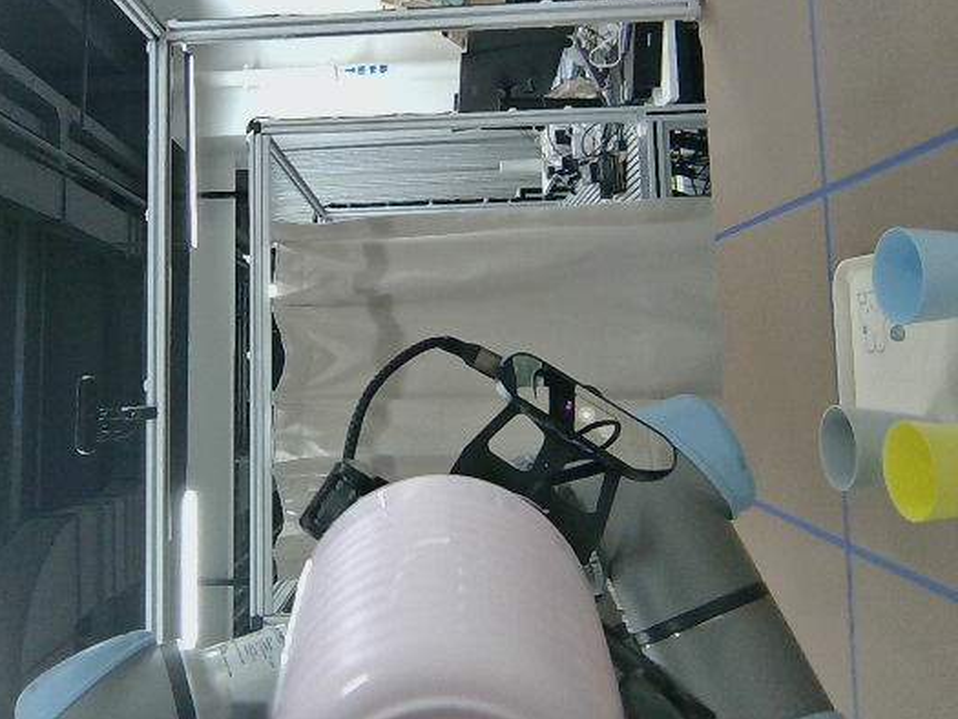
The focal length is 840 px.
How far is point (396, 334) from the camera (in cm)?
199.0
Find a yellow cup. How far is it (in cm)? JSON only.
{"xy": [918, 457], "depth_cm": 65.9}
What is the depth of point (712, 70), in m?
1.35
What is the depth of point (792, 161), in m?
1.06
